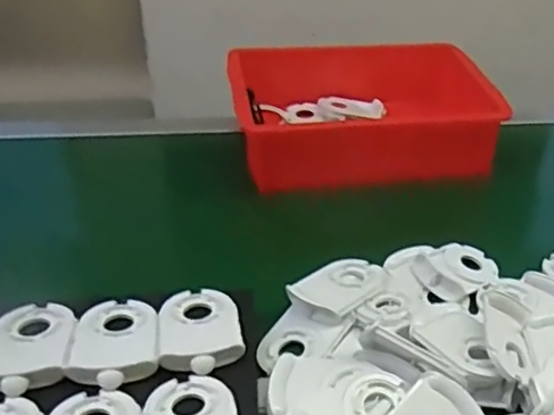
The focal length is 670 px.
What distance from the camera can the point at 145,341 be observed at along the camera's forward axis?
0.493 meters

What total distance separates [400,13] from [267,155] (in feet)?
3.385

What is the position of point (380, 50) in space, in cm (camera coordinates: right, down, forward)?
(13.7, -20.5, 87.9)

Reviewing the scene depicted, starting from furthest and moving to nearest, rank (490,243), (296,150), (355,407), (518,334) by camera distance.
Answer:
1. (490,243)
2. (296,150)
3. (518,334)
4. (355,407)

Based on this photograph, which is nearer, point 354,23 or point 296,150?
point 296,150

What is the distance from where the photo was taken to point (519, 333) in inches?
19.54

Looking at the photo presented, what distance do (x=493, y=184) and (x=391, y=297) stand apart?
111.1cm

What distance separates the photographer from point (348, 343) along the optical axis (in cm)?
52.5

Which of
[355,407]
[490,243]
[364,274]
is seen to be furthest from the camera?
[490,243]

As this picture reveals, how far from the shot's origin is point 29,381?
1.525ft

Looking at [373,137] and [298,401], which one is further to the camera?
[373,137]

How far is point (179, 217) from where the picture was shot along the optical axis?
1.470 metres

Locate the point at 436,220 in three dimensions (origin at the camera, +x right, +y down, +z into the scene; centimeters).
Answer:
(39.7, 3.0, 163.3)

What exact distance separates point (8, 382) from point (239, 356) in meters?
0.147

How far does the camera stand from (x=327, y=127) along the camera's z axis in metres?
0.700

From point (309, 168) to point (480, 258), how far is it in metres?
0.207

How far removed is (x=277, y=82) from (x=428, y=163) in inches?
9.18

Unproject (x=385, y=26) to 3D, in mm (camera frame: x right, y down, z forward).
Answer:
(260, -429, 1603)

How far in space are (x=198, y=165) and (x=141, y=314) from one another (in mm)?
925

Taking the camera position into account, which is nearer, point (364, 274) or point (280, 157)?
point (364, 274)

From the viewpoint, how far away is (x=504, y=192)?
1545 millimetres

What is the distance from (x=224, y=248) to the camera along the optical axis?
1528 mm

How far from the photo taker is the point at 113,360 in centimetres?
47.2
